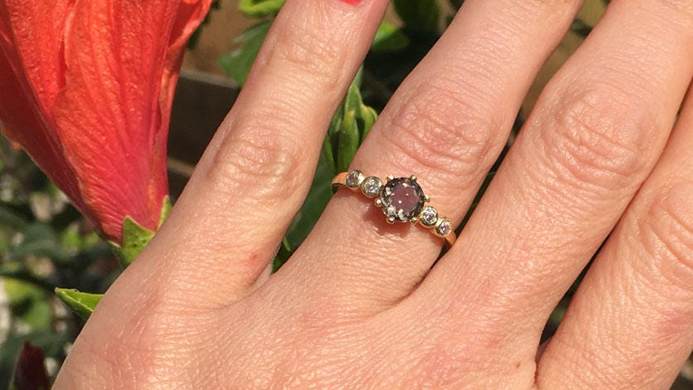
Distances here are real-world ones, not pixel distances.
The straight-line distance between pixel [332, 60] and pixel [472, 176] is 3 cm.
The gemstone ring at [397, 200] appears at a camera distance of 18 cm.
The distance of the gemstone ring at [397, 200] from pixel [370, 333] is about 2 cm.
Along the camera's viewing axis, pixel [179, 293] is 18 cm out.
Measured from the camera, pixel [370, 333] is 18 cm away.
The depth of pixel [332, 60] is 19 cm.
Relative to the camera, pixel [472, 176] sits at a depth of 19 cm.
